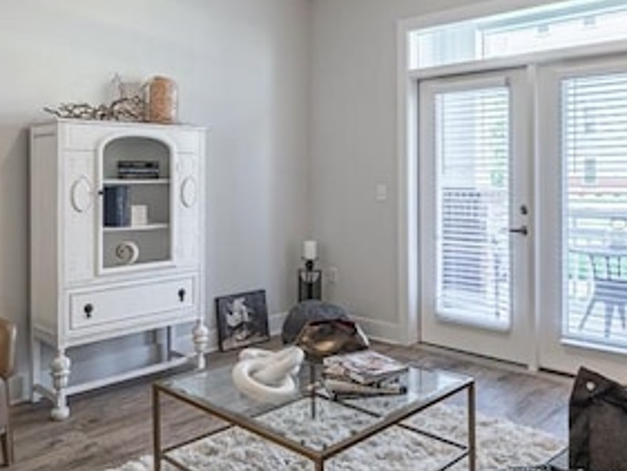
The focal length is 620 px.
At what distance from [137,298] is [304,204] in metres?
1.88

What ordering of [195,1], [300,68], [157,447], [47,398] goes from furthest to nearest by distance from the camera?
[300,68], [195,1], [47,398], [157,447]

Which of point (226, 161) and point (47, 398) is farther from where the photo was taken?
point (226, 161)

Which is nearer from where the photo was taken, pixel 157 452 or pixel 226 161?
pixel 157 452

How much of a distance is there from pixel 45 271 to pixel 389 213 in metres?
2.37

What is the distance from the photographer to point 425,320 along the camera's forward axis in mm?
4540

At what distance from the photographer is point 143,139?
12.1ft

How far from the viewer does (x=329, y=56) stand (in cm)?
488

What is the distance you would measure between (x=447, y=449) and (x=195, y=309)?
1.78m

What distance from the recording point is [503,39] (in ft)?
13.0

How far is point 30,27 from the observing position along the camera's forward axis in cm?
345

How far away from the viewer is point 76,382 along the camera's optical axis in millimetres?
3684

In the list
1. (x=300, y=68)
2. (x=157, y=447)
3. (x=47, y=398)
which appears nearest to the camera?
(x=157, y=447)

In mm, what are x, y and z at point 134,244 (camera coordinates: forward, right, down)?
(3751, -1065, 42)

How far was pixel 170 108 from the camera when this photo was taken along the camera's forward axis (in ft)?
12.2

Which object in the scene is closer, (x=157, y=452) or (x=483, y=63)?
(x=157, y=452)

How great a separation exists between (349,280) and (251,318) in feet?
2.72

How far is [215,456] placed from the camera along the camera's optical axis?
8.91 feet

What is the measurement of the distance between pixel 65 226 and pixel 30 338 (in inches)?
29.5

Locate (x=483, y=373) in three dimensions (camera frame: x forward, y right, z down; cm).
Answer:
(392, 105, 84)

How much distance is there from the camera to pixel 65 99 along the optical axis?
11.9 feet

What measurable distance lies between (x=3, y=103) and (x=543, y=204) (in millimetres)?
3203

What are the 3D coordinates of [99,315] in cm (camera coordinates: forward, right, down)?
(343, -116, 42)
